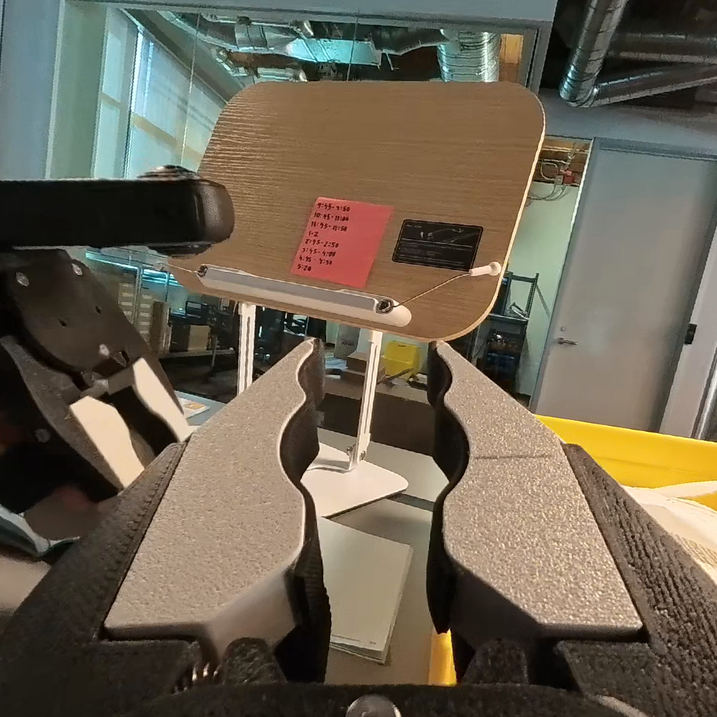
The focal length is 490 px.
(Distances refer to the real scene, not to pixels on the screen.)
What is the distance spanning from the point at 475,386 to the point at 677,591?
57 millimetres

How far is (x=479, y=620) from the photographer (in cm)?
6.6

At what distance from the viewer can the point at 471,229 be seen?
40.1 centimetres

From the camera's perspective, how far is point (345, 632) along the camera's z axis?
0.237 meters

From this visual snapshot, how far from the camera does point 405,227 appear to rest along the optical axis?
42.5 centimetres

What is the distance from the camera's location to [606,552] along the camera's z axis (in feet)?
0.228

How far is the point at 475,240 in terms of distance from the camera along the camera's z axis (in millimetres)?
397

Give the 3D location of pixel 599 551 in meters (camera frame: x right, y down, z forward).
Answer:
(0.037, 0.029, 0.070)

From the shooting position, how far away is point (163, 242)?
195 millimetres

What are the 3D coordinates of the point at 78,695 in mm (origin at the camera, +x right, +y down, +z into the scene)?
(-32, 39, 55)

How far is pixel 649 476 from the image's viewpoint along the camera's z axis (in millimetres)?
359

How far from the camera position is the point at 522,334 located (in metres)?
4.333

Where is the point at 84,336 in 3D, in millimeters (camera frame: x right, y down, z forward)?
(-119, -8, 220)
